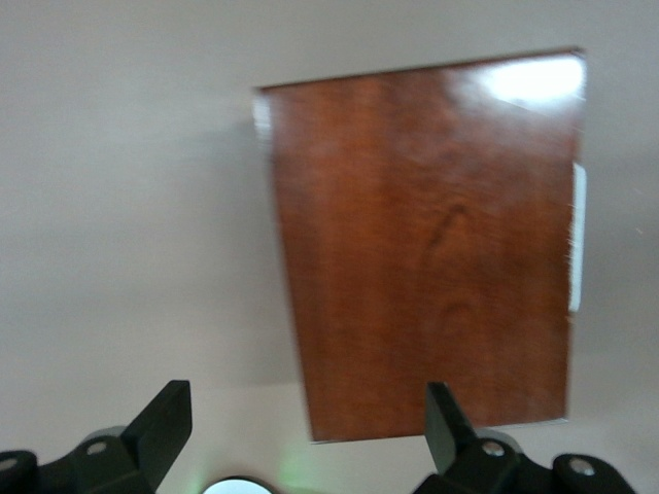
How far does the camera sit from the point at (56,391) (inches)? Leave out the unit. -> 25.6
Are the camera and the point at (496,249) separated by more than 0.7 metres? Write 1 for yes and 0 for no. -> 0
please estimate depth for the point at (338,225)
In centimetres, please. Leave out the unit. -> 34.6
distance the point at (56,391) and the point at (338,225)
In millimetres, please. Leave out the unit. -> 606
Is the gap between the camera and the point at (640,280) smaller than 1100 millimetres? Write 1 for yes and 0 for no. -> 1
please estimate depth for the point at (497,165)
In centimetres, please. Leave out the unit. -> 32.9
